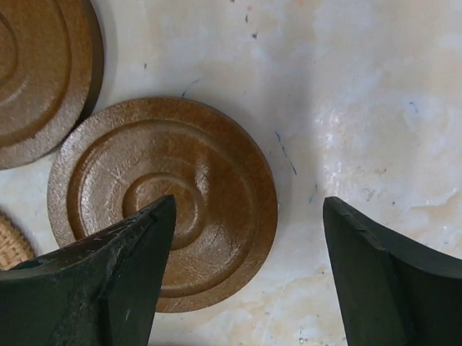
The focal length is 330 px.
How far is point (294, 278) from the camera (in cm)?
17.7
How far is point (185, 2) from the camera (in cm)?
14.5
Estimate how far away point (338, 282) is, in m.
0.123
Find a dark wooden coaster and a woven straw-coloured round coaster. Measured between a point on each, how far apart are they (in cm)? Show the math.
Dark wooden coaster: at (142, 150), depth ~ 15.1 cm
Woven straw-coloured round coaster: at (12, 250), depth ~ 16.4 cm
Gap in the image plane ~ 8.7 cm
Depth gap = 16.4 - 15.1 = 1.3 cm
Distance = sqrt(gap in the image plane**2 + depth gap**2) = sqrt(8.7**2 + 1.3**2) = 8.8 cm
